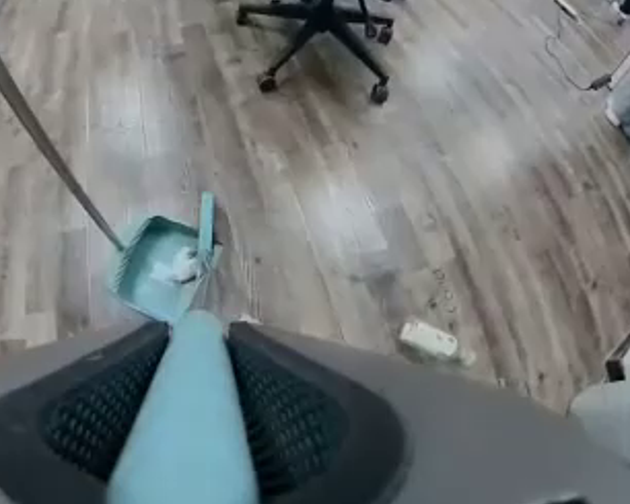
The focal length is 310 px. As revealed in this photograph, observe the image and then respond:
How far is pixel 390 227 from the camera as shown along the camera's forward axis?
0.925m

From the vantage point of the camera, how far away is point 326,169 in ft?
3.047

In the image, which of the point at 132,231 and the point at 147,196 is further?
the point at 147,196

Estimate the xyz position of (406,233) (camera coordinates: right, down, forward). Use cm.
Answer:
(26.0, -4.7, 93.2)

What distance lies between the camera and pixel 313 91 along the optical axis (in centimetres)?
100.9

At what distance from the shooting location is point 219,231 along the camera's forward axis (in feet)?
2.634

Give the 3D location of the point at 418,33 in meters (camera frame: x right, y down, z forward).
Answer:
(0.545, -0.942, 1.258)

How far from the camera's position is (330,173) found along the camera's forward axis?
3.046 ft

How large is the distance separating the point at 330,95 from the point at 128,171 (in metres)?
0.728

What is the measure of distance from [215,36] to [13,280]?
3.788 ft

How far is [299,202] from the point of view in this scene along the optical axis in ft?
2.883

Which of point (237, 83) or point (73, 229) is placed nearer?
point (73, 229)

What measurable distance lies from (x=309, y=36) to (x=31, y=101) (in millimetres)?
1090

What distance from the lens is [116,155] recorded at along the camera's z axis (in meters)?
0.779

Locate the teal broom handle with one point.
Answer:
[167,494]

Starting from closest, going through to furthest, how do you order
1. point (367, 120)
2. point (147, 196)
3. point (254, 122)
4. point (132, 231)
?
1. point (132, 231)
2. point (147, 196)
3. point (254, 122)
4. point (367, 120)

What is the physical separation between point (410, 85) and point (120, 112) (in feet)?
3.555

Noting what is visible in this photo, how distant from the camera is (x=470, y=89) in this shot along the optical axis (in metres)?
1.202
